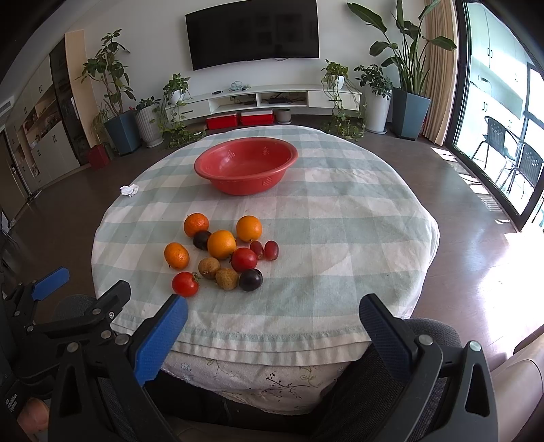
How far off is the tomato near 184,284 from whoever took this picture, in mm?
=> 229 mm
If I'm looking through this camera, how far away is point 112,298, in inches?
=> 4.5 in
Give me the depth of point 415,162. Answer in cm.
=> 141.8 cm
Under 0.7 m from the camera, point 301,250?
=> Yes
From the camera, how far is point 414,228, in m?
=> 0.288 m
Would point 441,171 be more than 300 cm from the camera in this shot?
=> No
